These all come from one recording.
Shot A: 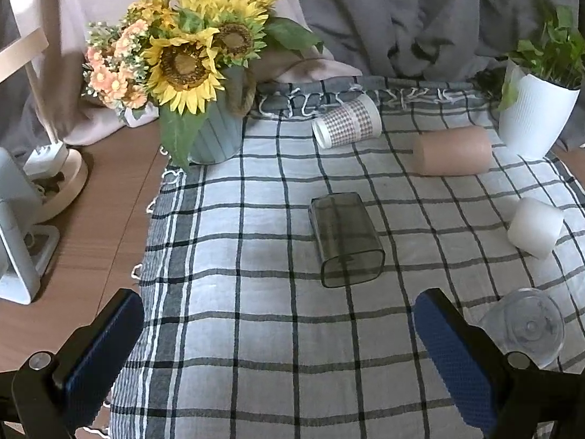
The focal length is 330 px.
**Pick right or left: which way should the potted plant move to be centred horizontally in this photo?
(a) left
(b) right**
(a)

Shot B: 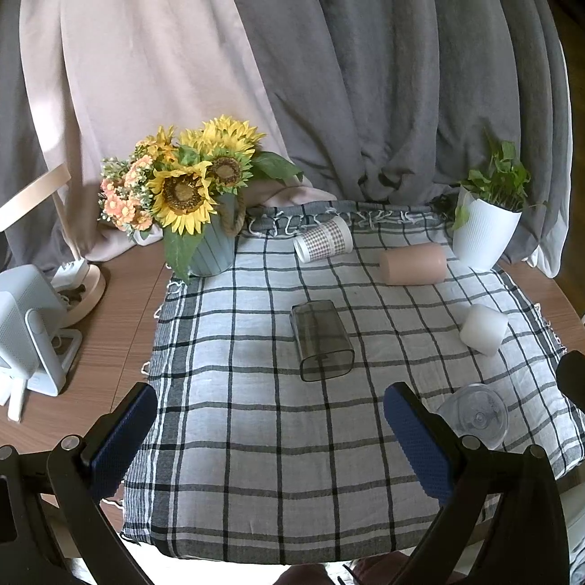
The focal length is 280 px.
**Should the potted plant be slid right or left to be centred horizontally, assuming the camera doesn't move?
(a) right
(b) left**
(a)

